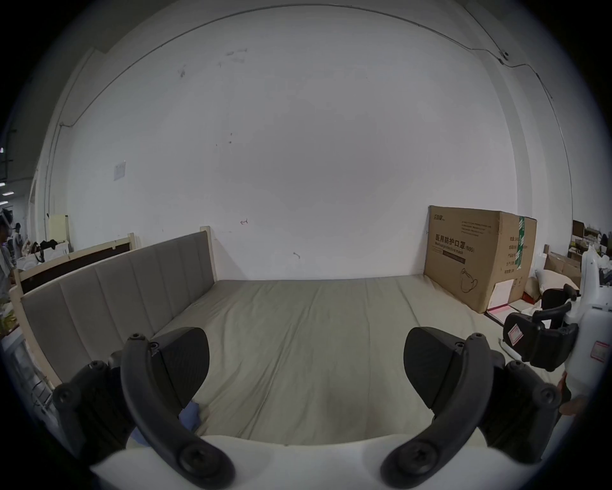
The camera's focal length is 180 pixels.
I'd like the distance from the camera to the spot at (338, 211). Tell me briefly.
42.8 inches.
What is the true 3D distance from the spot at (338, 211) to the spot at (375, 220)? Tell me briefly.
About 9.7 inches, straight-line.
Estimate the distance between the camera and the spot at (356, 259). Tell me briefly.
Somewhere near 45.2 inches.
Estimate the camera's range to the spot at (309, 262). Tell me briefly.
45.5 inches or so.
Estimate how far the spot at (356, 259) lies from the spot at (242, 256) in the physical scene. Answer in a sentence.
I'd say 29.7 inches.
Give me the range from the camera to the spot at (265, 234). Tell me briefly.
Around 44.2 inches.
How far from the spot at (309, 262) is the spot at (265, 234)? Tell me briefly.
Roughly 13.2 inches.
